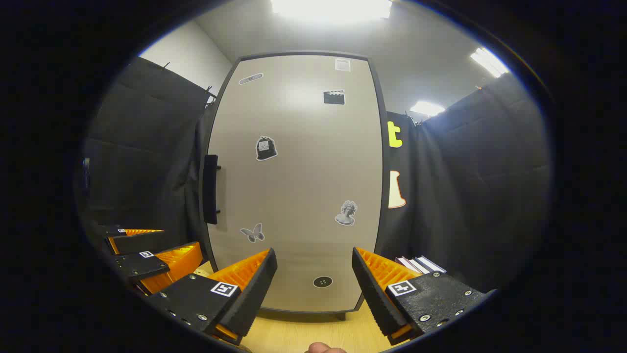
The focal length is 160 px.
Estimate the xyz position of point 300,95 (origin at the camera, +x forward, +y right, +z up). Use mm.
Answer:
(286, -29, 204)

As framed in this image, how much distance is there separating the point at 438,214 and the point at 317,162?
823mm

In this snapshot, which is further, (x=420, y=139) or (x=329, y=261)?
(x=420, y=139)

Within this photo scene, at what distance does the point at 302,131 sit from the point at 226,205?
0.226 meters

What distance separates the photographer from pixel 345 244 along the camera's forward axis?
278 mm

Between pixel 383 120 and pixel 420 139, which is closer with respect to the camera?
pixel 383 120

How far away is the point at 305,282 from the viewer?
27.8 centimetres

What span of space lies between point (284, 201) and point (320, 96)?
25.3cm

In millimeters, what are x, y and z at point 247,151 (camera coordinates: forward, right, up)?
(284, -131, 63)

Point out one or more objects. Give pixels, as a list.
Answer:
- light wooden tabletop (303, 333)

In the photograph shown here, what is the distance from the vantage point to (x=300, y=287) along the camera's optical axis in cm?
27.8

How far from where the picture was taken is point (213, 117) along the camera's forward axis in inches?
11.30

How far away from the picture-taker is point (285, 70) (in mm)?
289

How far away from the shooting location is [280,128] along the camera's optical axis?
28.4 centimetres

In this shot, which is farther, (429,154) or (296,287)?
(429,154)

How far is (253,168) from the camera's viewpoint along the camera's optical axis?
28.3cm

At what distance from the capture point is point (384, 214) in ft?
0.896

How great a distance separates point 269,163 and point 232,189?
0.319 ft
